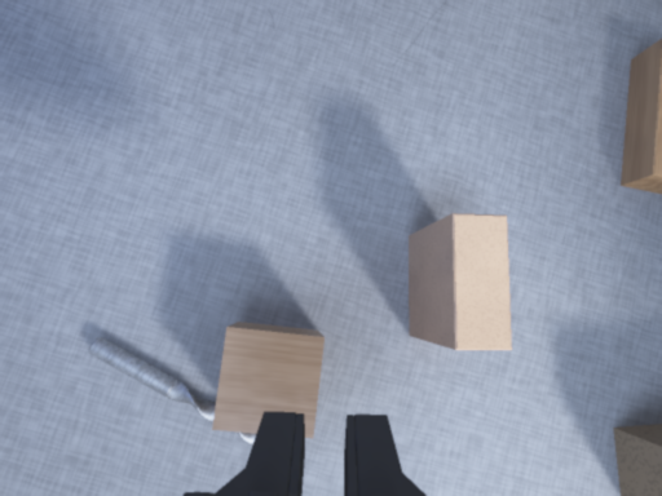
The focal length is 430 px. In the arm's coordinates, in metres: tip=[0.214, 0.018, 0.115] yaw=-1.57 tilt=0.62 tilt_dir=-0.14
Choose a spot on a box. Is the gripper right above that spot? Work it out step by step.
Box: pixel (460, 283)
Where the gripper would land if lowered straight down: (309, 380)
Error right in the picture ≈ 0.066 m
Error up in the picture ≈ 0.049 m
Picture right, in the arm's axes = (cos(yaw), sin(yaw)) = (cos(-1.57), sin(-1.57)) = (0.001, -1.000)
Picture up, in the arm's axes = (-sin(yaw), cos(yaw)) = (1.000, 0.001)
Move = error right × picture right + error up × picture up = 0.066 × (0.001, -1.000) + 0.049 × (1.000, 0.001) = (0.049, -0.066) m
New position = tip + move = (0.214, 0.018) + (0.049, -0.066) = (0.263, -0.048) m
Distance to move = √(0.049² + (-0.066)²) = 0.082 m
Lined up (within 0.02 m)? 0.082 ≥ 0.02, so no
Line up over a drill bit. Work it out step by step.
Drill bit: pixel (154, 379)
Where the gripper would land if lowered straight down: (309, 380)
Error right in the picture ≈ -0.084 m
Error up in the picture ≈ -0.007 m
Picture right, in the arm's axes = (cos(yaw), sin(yaw)) = (cos(-1.57), sin(-1.57)) = (0.001, -1.000)
Picture up, in the arm's axes = (-sin(yaw), cos(yaw)) = (1.000, 0.001)
Move = error right × picture right + error up × picture up = -0.084 × (0.001, -1.000) + (-0.007) × (1.000, 0.001) = (-0.007, 0.084) m
New position = tip + move = (0.214, 0.018) + (-0.007, 0.084) = (0.207, 0.102) m
Distance to move = √((-0.007)² + 0.084²) = 0.084 m
Lined up before the move (within 0.02 m)? 0.084 ≥ 0.02, so no
